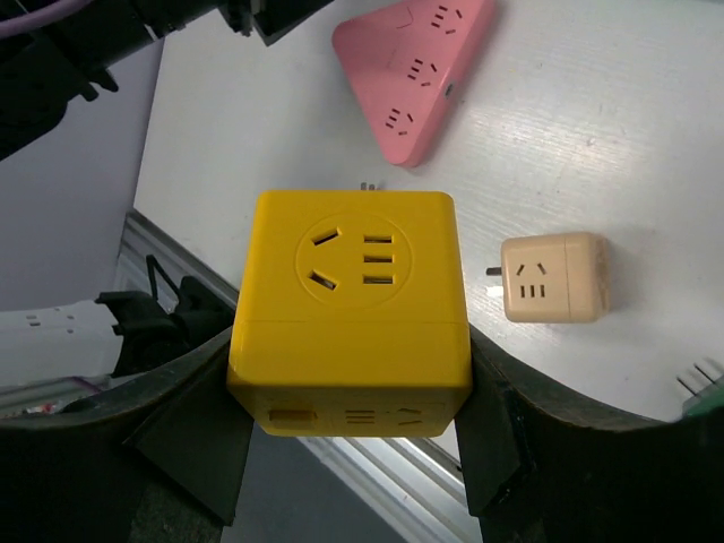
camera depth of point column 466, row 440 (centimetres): 11.4
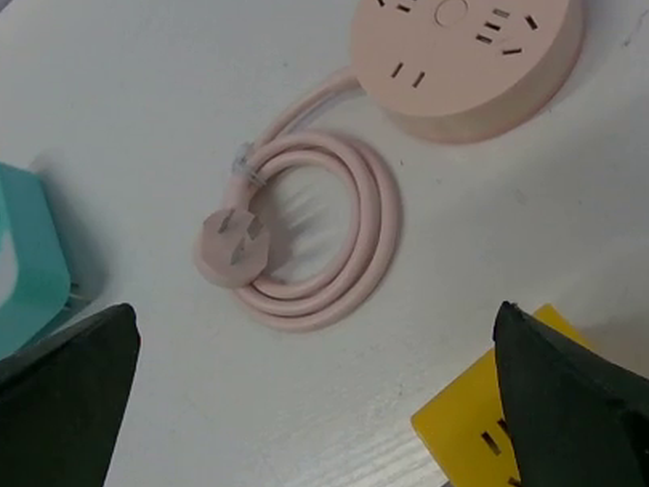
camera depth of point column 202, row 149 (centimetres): 37.0
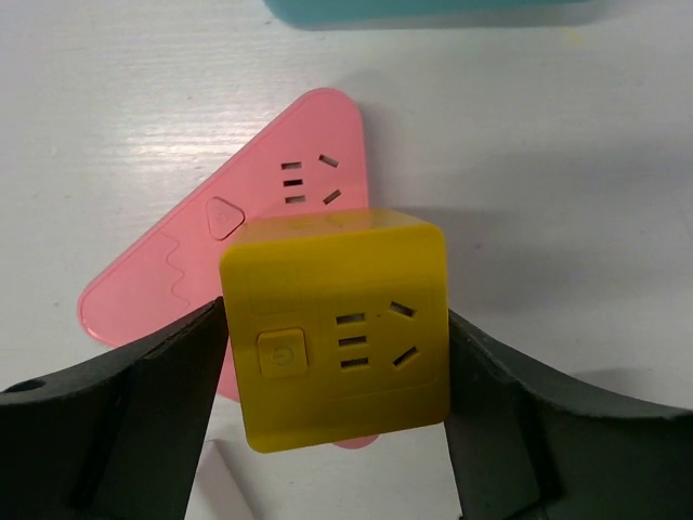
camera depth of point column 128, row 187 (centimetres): 19.9
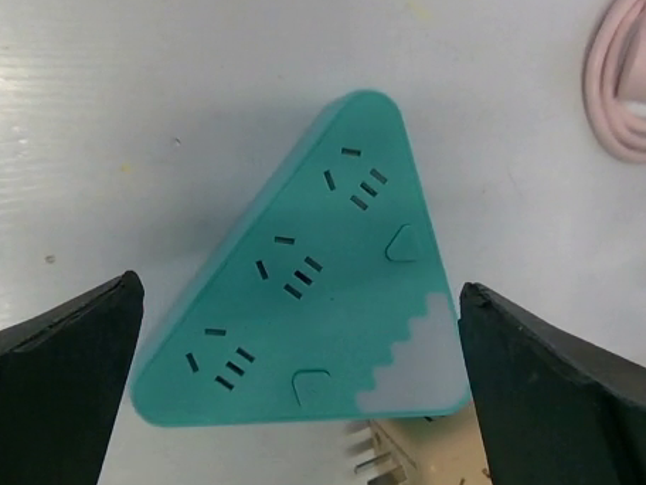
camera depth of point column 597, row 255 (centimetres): 31.4
